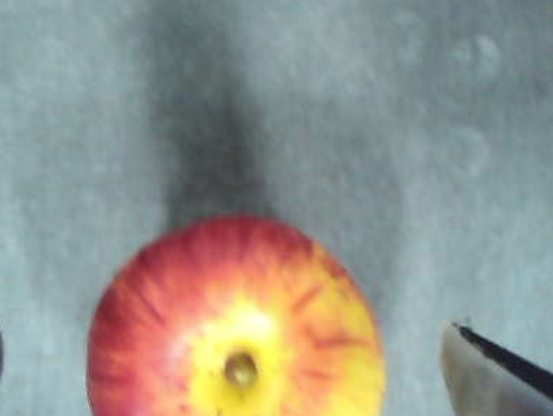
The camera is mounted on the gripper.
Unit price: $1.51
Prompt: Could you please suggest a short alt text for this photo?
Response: Red and yellow apple on grey surface

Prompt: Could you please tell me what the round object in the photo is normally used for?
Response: It is a fruit that is normally eaten as food.

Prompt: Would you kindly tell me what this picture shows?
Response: The picture shows a red and yellow apple, seen from above, on a grey surface, with part of a pale and black object at the right edge.

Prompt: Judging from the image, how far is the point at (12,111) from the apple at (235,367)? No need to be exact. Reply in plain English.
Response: Close to 12 cm.

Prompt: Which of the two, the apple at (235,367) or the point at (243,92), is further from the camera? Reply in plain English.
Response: That's the point at (243,92).

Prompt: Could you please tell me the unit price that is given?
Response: $1.51

